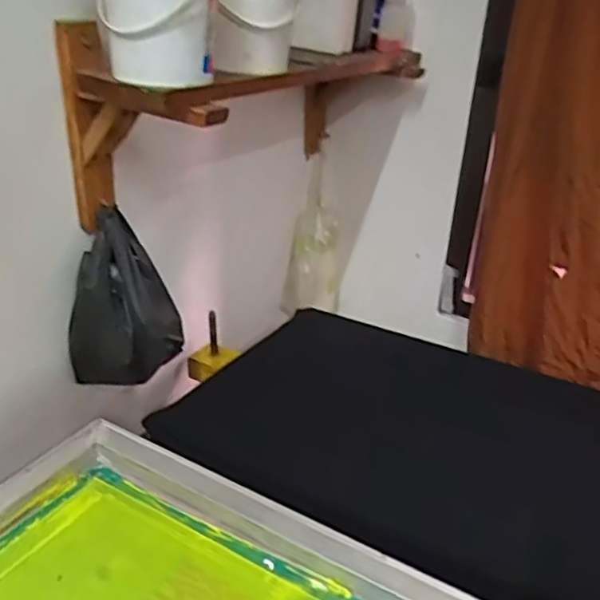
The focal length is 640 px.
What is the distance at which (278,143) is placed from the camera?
1.19 metres

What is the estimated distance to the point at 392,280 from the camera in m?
1.32

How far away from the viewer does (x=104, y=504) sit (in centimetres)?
69.6

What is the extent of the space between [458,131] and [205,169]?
1.496 feet

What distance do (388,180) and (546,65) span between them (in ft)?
1.26

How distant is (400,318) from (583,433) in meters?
0.49

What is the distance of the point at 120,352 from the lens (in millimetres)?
865

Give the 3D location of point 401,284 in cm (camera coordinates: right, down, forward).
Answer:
(20.9, -3.2, 131.2)

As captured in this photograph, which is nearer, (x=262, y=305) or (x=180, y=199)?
(x=180, y=199)

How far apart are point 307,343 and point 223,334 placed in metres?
0.26

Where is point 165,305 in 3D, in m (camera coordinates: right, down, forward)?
(-0.186, 0.007, 0.885)

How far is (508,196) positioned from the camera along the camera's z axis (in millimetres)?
1265

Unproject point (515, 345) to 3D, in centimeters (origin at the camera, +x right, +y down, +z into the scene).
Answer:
(39.5, 8.4, 117.0)

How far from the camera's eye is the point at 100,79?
68.8 cm

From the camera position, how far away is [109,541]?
653 millimetres

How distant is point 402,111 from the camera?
113.0cm

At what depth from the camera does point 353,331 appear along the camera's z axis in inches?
41.37

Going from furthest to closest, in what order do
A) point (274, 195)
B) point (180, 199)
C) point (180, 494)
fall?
point (274, 195), point (180, 199), point (180, 494)

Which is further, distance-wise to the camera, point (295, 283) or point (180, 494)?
point (295, 283)

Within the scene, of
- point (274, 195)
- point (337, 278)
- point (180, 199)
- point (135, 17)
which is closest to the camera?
point (135, 17)

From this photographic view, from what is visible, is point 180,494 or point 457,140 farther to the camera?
point 457,140

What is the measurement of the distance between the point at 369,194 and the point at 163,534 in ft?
2.63

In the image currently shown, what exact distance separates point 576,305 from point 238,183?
0.61 m
